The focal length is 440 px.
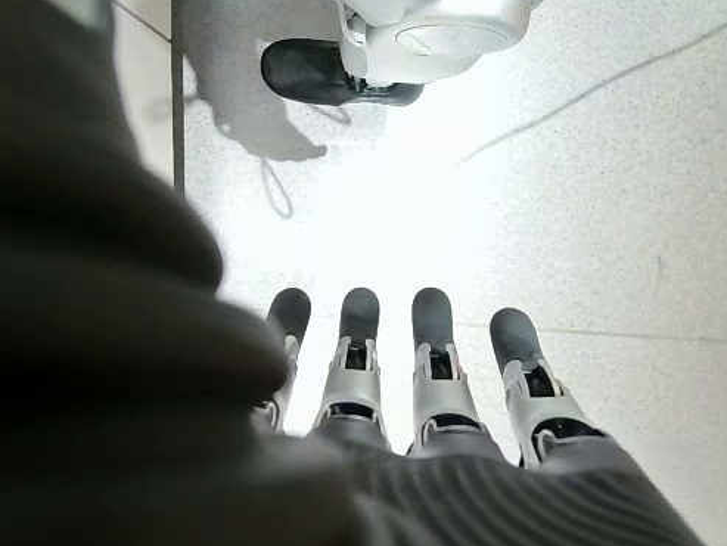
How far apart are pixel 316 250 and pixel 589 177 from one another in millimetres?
329

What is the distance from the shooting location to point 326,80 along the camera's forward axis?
18.27 inches

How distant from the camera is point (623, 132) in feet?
1.696

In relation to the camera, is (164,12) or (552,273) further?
(552,273)

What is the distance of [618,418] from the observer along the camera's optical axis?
1.920 ft

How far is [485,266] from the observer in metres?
0.533

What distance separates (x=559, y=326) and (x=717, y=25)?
377 millimetres

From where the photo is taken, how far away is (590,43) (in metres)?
0.497

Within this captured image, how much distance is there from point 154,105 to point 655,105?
0.529 m

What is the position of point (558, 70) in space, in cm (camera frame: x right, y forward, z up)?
(21.4, 49.9, 22.2)

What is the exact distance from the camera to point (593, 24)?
493 mm

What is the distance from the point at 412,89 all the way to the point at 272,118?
6.00 inches

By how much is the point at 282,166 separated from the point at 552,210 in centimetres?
31.8

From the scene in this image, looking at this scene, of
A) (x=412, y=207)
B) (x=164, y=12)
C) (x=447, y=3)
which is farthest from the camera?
(x=412, y=207)

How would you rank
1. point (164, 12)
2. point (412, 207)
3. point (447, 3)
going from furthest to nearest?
1. point (412, 207)
2. point (164, 12)
3. point (447, 3)

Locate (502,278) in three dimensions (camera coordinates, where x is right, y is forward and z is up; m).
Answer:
(0.169, 0.537, -0.007)

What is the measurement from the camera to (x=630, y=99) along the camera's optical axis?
0.511 metres

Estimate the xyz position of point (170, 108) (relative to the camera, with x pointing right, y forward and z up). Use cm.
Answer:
(-17.3, 39.6, 14.7)

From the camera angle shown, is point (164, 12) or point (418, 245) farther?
point (418, 245)

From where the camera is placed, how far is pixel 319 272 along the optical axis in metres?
0.514

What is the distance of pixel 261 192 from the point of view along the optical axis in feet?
1.605

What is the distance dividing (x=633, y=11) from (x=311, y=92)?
360mm

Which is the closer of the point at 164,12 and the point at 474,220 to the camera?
the point at 164,12
